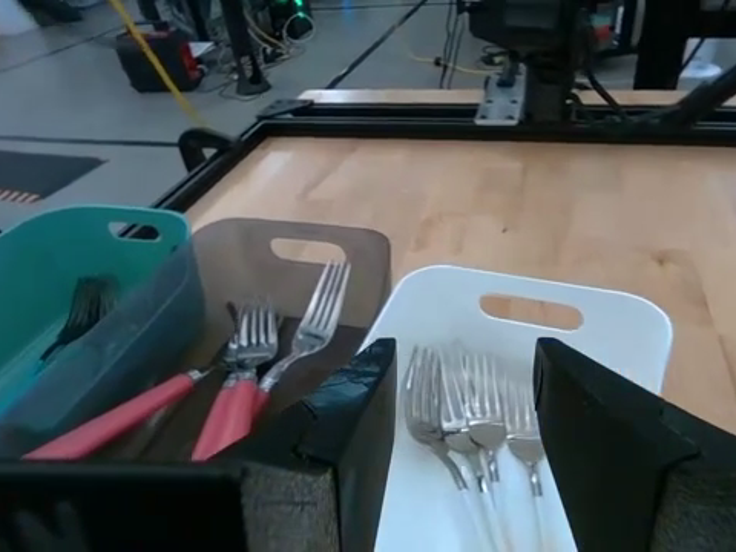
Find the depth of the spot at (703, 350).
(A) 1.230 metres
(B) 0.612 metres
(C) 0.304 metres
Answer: C
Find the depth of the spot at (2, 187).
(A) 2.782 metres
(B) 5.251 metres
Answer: A
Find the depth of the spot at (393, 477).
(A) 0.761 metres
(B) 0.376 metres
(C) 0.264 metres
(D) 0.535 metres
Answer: C
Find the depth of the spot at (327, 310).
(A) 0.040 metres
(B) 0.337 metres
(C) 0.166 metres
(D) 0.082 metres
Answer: B
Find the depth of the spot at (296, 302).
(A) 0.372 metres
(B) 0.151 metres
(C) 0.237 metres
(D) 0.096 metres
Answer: A
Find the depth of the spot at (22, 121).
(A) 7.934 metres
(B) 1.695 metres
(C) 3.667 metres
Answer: C
